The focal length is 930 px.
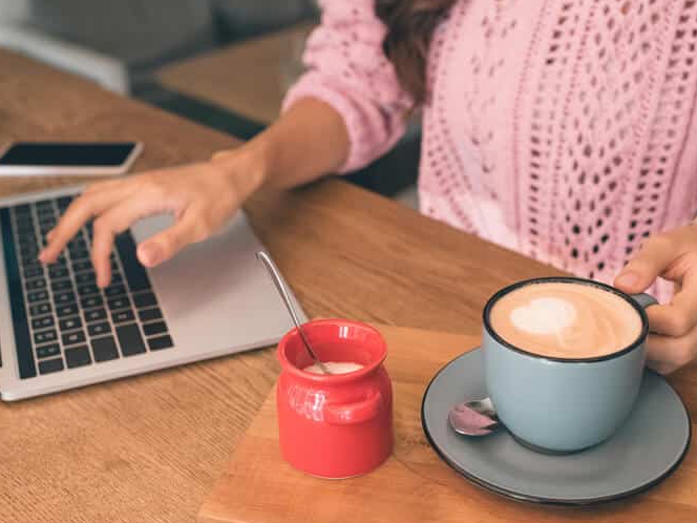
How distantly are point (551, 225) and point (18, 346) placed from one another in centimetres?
61

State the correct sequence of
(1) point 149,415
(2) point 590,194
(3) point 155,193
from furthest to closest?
(2) point 590,194 > (3) point 155,193 > (1) point 149,415

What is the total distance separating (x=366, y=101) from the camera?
3.77 ft

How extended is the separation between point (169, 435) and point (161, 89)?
2.35m

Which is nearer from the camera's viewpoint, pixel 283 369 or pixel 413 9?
pixel 283 369

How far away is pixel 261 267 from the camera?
90cm

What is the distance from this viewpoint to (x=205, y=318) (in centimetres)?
82

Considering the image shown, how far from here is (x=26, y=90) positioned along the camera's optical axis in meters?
1.36

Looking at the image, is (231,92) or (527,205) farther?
(231,92)

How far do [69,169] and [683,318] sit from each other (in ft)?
2.49

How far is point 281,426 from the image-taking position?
2.04 ft

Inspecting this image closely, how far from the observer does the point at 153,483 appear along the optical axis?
65cm

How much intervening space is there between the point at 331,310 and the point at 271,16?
2.97 m

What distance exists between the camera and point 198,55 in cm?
354

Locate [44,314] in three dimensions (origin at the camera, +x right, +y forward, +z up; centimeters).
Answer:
(-27, 83, -5)

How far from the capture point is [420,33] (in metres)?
1.10

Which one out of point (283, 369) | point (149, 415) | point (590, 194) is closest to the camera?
point (283, 369)

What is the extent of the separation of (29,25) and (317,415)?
2952 mm

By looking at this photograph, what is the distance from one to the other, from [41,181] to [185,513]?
0.61m

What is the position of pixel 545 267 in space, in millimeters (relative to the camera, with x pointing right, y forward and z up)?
(186, 887, -5)

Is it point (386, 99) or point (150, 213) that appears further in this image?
point (386, 99)

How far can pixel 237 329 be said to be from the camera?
0.81 meters

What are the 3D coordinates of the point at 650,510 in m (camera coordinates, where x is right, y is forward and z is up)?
(0.19, 0.59, -0.16)
